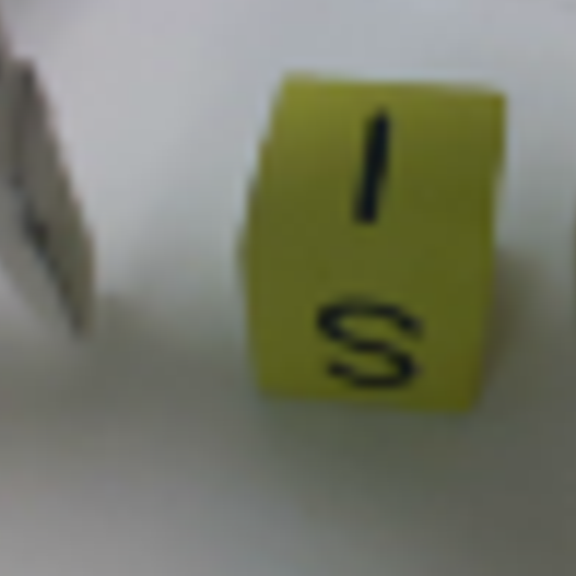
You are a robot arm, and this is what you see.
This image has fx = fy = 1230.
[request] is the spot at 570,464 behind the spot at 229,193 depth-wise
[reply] no
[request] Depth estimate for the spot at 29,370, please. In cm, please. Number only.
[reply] 18.7
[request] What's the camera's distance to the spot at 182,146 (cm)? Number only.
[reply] 21.4
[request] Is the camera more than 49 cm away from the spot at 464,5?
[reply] no
